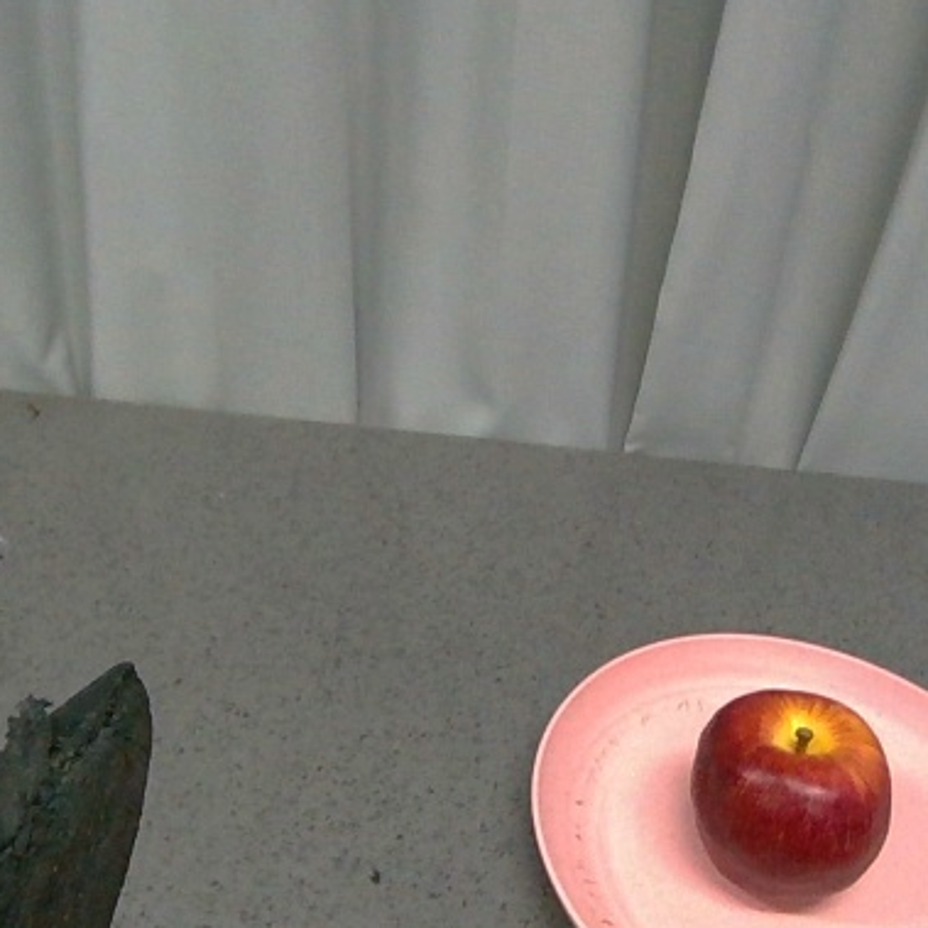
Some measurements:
Prompt: How wide is the apple where the fingers would close on it?
Response: approximately 74 millimetres

